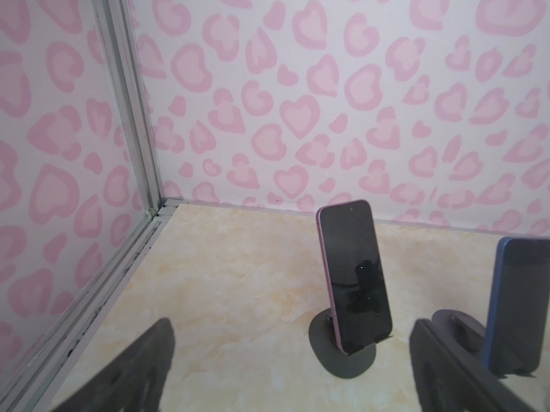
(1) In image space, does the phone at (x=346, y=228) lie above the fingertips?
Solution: Yes.
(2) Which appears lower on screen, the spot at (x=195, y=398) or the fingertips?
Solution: In the image, the spot at (x=195, y=398) appears lower than the fingertips.
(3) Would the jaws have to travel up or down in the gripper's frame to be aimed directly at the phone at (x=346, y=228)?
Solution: For pointing at the phone at (x=346, y=228), the required vertical shift in the gripper frame is down.
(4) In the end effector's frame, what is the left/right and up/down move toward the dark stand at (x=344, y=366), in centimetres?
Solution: Move the gripper 6.6 centimetres to the right and 22.3 centimetres down.
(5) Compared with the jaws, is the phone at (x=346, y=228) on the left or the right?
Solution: Looks like right.
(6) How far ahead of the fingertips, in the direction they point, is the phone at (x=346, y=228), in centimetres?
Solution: Estimated 16.9 centimetres.
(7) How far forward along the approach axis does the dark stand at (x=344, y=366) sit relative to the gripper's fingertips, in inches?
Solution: Estimated 4.7 inches.
